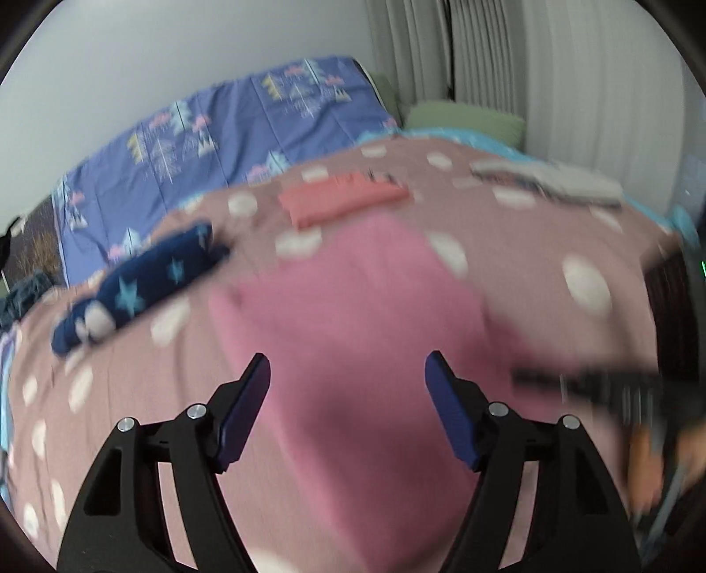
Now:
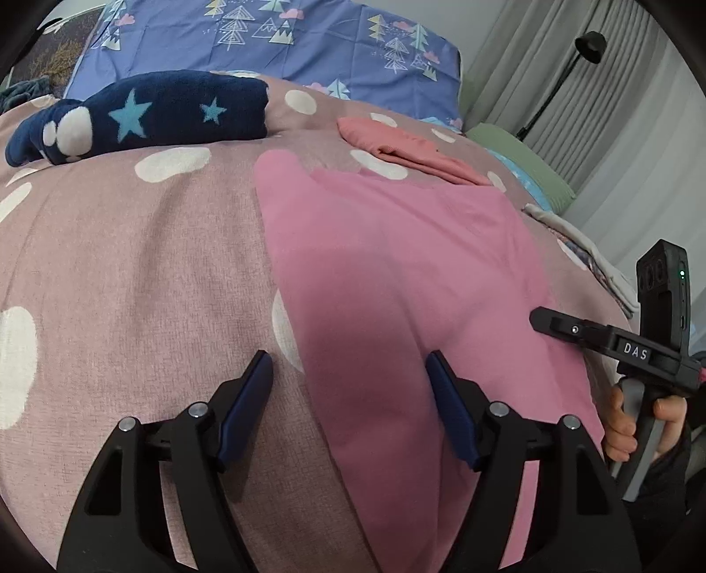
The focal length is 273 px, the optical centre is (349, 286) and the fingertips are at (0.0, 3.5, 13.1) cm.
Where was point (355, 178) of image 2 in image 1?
[276, 278]
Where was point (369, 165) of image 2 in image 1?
[289, 251]
